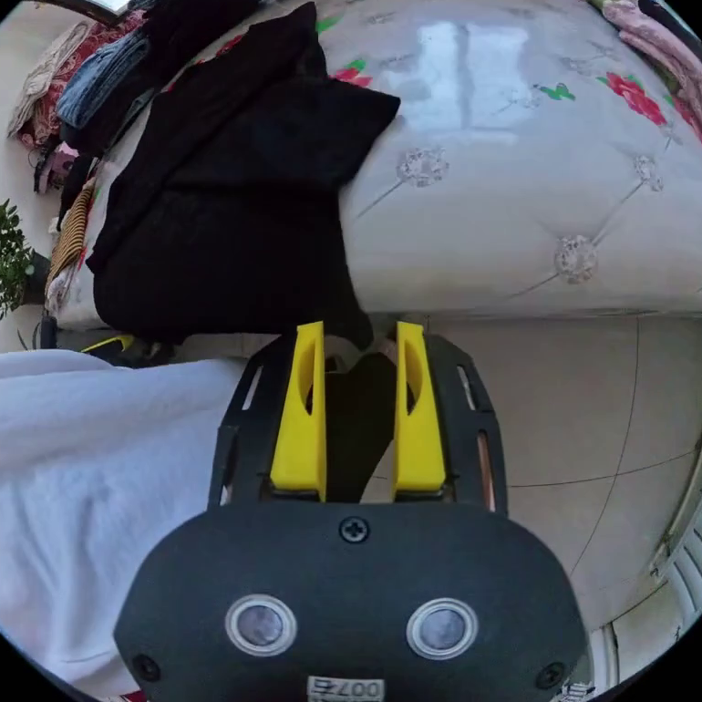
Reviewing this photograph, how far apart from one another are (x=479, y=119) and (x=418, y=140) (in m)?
0.060

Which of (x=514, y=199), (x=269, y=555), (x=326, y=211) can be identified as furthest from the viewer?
(x=326, y=211)

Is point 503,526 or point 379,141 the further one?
point 379,141

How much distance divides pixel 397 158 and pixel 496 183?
3.25 inches

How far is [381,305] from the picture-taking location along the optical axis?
0.228 m

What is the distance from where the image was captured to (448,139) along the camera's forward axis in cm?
15.5

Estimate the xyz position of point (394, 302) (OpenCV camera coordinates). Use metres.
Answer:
(0.038, -0.042, 0.220)

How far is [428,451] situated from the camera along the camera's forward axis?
6.8 centimetres

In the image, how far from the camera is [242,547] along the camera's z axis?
0.043 meters

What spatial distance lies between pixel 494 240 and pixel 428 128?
0.115 m

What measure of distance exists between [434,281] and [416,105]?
0.172m

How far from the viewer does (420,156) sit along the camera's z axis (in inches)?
6.44

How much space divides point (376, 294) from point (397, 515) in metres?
0.188

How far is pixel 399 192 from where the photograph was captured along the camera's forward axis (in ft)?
0.564

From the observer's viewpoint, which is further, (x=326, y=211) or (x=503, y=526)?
(x=326, y=211)

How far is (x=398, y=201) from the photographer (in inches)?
6.82

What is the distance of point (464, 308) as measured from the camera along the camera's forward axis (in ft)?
0.680

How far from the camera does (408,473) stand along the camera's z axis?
63 mm

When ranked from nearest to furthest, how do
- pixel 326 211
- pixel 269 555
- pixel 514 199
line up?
pixel 269 555
pixel 514 199
pixel 326 211

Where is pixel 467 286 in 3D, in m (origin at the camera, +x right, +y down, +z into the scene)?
(0.091, -0.049, 0.185)

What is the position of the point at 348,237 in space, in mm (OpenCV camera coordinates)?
(-2, -91, 194)

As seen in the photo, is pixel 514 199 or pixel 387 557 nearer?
pixel 387 557

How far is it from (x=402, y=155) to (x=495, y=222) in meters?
0.093
